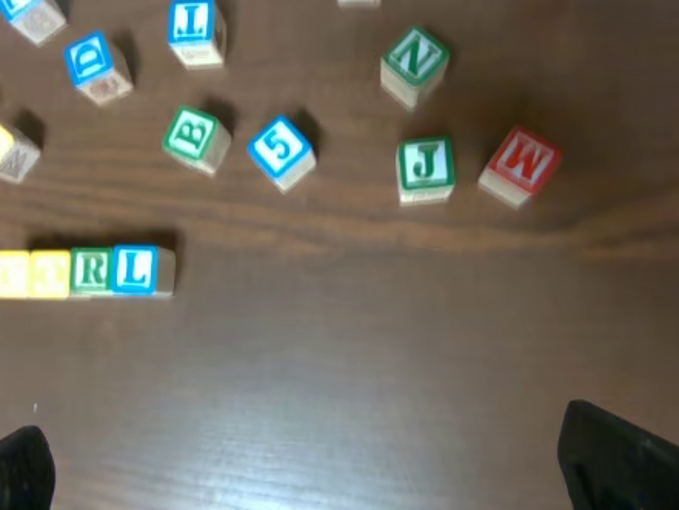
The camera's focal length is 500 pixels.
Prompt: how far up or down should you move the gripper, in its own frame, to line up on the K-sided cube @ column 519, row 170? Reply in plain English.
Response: Just 0.8 centimetres up.

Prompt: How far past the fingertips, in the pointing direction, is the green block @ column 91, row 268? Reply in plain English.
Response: 22.1 centimetres in the pointing direction.

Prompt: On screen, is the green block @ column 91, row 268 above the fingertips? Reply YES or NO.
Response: YES.

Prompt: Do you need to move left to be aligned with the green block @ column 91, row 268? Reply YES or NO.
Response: YES

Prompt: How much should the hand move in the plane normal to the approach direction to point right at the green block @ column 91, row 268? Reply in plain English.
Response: Go 13.0 centimetres left and 5.9 centimetres down.

